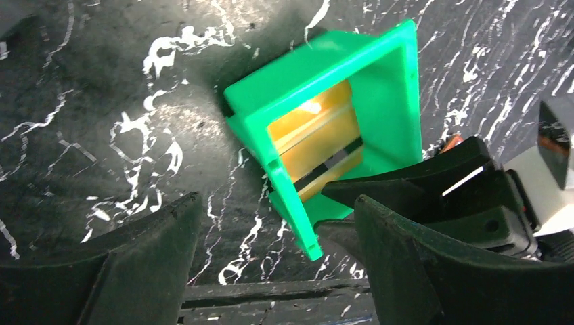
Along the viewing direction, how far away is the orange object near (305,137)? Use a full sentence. The camera sees the orange object near (305,137) at a depth of 25.3 cm.
